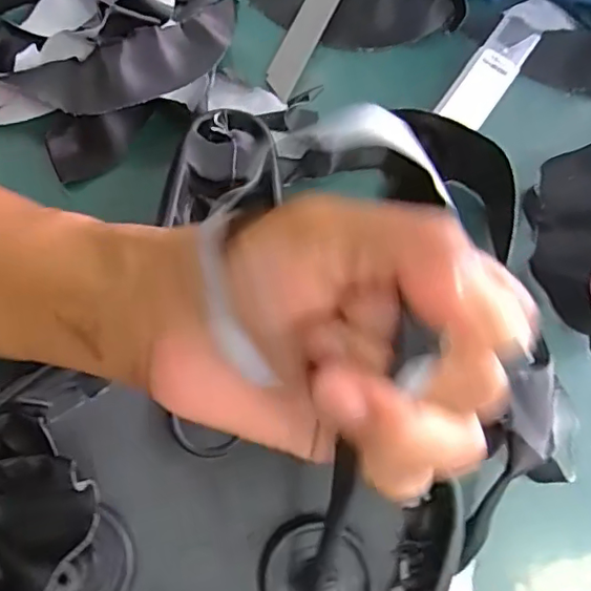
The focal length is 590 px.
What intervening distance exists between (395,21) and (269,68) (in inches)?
3.25

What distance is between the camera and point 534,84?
35.5cm

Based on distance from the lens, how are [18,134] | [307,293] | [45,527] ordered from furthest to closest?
1. [18,134]
2. [45,527]
3. [307,293]

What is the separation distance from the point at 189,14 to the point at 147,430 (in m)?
0.231

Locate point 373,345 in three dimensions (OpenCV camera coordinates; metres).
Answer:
(0.017, 0.011, 0.151)

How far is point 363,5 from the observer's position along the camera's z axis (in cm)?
34.8

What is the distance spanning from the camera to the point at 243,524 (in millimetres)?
244

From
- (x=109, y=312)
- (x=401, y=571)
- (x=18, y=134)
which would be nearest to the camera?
(x=109, y=312)

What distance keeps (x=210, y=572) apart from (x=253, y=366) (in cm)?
11.6

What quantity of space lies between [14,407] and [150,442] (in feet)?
0.176

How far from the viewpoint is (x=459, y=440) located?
15.6 centimetres

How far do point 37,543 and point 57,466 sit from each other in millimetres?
26

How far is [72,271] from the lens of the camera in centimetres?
18.6

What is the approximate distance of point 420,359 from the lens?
0.148 metres

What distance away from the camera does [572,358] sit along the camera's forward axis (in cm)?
32.3

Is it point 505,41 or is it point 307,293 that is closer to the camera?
point 307,293

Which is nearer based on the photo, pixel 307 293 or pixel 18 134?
pixel 307 293

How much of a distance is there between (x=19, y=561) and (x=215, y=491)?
0.075 meters

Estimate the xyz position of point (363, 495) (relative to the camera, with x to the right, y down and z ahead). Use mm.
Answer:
(23, 72, 234)

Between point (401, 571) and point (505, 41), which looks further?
point (505, 41)

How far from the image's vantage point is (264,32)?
13.24 inches

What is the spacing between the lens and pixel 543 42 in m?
0.357

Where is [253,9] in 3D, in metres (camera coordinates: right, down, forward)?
(-0.027, -0.173, 0.341)
